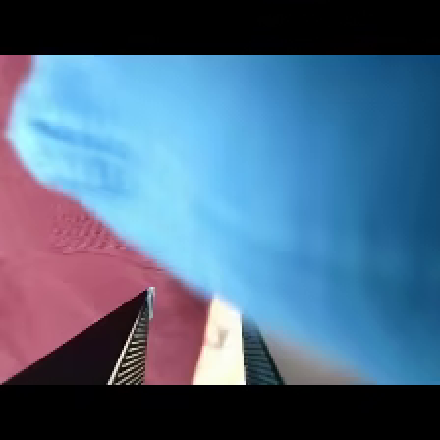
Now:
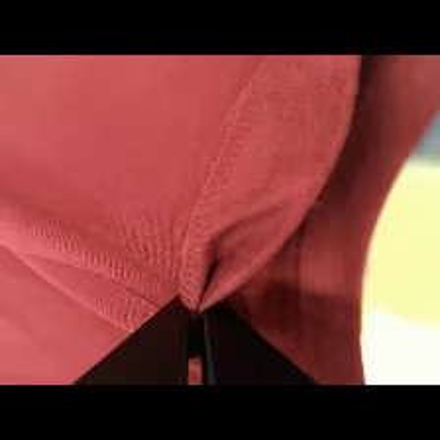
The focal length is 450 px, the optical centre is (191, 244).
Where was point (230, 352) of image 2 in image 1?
on the gripper
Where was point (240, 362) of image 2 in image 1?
on the gripper
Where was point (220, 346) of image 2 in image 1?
on the gripper
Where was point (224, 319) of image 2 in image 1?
on the gripper
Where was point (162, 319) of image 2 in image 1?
on the gripper
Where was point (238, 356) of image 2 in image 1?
on the gripper
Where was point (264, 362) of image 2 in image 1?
on the gripper
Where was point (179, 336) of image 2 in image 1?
on the gripper
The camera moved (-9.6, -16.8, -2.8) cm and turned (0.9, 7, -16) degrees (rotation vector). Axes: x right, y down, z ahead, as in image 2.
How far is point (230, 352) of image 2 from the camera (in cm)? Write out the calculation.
Same point in image 1: it moves with the camera, so can't triangulate
Depth ≈ 13.9 cm
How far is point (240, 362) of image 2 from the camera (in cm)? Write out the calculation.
Same point in image 1: it moves with the camera, so can't triangulate
Depth ≈ 13.2 cm
